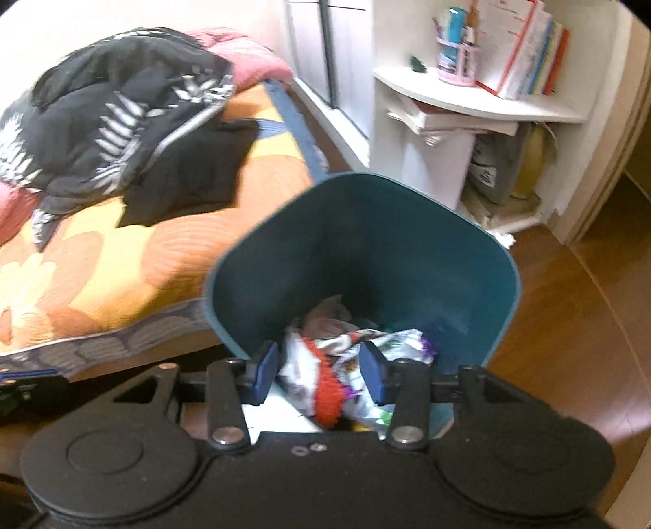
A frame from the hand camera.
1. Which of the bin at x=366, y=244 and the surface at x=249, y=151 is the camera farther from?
The surface at x=249, y=151.
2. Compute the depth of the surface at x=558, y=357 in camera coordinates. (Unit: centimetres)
58.3 centimetres.
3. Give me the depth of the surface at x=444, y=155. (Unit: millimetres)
662 millimetres.
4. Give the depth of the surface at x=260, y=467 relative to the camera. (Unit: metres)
0.047 metres.
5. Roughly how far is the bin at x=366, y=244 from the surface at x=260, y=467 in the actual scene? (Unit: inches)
13.6 inches.
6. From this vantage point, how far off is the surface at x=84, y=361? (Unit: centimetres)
41.7 centimetres.
